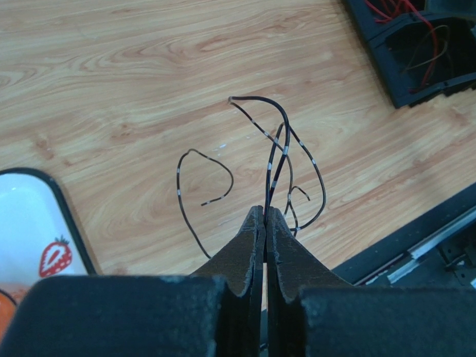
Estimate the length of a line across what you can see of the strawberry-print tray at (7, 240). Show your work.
True size ≈ 11.8 cm
Edges: (8, 169), (14, 282)
Size in pixels = √((14 − 8)² + (282 − 169)²) = 113 px
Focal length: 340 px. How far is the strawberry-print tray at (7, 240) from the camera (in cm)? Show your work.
Depth = focal length × true size ÷ size in pixels = 340 × 11.8 ÷ 113 = 35.5 cm
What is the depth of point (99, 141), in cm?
40.4
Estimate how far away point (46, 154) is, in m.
0.38
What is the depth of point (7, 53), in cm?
40.0
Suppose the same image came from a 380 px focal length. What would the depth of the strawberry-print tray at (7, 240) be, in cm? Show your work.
Depth = focal length × true size ÷ size in pixels = 380 × 11.8 ÷ 113 = 39.7 cm
